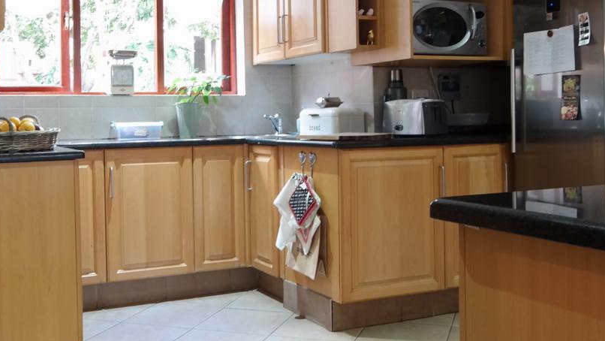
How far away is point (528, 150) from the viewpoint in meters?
3.33

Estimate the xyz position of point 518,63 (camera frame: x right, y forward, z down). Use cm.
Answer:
(107, 339, -54)

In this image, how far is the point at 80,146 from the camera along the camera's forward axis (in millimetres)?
3400

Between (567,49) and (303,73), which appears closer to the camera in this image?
(567,49)

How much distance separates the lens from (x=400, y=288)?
127 inches

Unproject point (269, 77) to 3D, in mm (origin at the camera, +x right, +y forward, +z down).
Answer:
(-220, 4445, -616)

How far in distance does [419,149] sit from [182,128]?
160cm

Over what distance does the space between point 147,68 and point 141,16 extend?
333 mm

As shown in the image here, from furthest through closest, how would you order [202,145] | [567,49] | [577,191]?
1. [202,145]
2. [567,49]
3. [577,191]

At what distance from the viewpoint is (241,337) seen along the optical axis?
10.2 ft

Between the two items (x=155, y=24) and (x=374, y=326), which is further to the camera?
(x=155, y=24)

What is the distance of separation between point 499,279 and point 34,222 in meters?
1.89

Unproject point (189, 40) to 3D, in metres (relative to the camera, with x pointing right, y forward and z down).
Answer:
(-0.73, 4.33, -0.84)

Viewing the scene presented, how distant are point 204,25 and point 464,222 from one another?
367cm

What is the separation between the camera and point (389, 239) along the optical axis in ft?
10.5

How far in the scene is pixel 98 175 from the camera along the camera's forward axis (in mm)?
3475

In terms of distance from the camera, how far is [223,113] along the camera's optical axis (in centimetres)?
432

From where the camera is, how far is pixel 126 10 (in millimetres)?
4150

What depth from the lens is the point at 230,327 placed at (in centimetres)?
326

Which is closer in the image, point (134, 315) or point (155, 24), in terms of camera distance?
point (134, 315)

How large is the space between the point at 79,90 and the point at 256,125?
44.2 inches

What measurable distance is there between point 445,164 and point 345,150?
0.53m

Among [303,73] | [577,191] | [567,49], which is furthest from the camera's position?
[303,73]
